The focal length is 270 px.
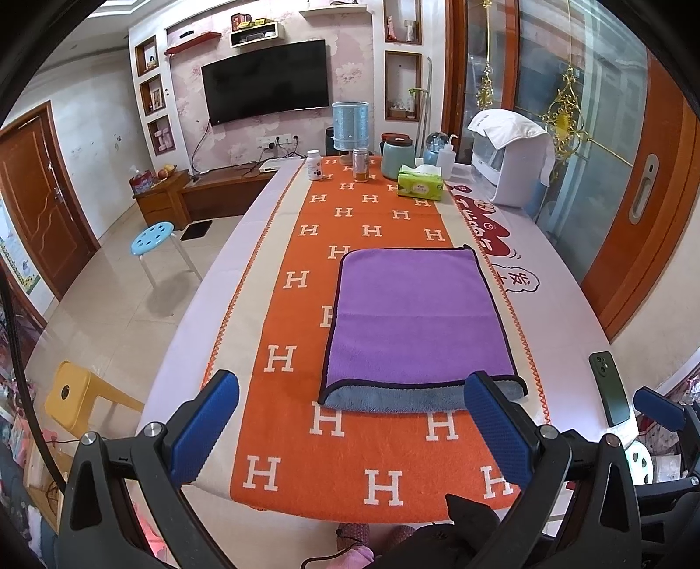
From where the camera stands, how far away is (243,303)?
479 mm

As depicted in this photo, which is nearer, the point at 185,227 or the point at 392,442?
the point at 392,442

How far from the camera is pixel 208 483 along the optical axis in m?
0.255

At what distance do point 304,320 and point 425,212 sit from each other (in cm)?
46.3

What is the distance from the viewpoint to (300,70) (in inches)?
62.06

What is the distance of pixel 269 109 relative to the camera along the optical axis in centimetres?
182.4

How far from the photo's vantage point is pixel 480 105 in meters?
1.010

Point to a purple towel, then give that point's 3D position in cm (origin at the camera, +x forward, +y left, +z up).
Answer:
[416,315], at (44.1, -11.3, -3.2)

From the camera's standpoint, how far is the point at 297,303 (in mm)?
475

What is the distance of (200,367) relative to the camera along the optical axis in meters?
0.381

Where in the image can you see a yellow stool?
[75,394]

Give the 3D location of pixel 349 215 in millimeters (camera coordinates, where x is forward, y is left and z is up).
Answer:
(679, -3, 211)

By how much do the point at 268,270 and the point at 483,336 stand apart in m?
0.429

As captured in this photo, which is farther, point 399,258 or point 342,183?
point 342,183

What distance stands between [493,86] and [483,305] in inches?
45.66

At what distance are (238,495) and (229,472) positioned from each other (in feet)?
0.112

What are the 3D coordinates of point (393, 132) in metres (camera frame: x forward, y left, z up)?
(1.928, -0.376, 1.367)

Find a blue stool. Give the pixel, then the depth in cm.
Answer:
(153, 232), 127.8 cm

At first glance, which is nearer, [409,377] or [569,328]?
[409,377]

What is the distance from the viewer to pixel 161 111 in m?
1.643

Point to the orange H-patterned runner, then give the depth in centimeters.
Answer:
(350, 447), 30.1 centimeters
